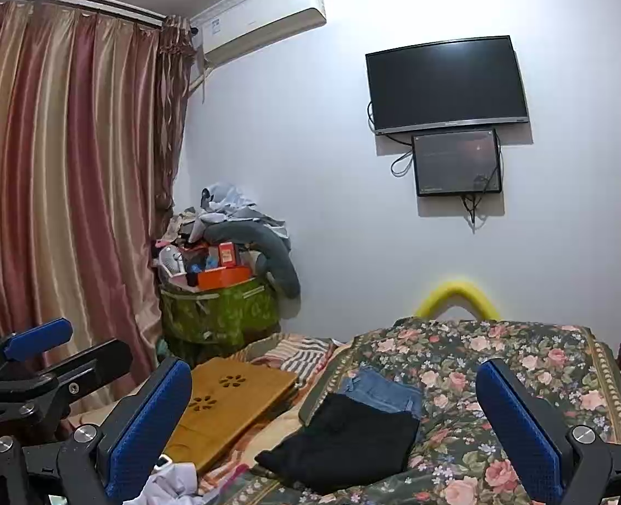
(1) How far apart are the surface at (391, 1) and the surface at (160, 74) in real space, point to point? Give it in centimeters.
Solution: roughly 147 cm
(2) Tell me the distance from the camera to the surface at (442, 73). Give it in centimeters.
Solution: roughly 129 cm
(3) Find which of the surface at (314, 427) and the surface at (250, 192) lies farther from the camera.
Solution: the surface at (250, 192)
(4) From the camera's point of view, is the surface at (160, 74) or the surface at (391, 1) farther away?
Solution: the surface at (160, 74)
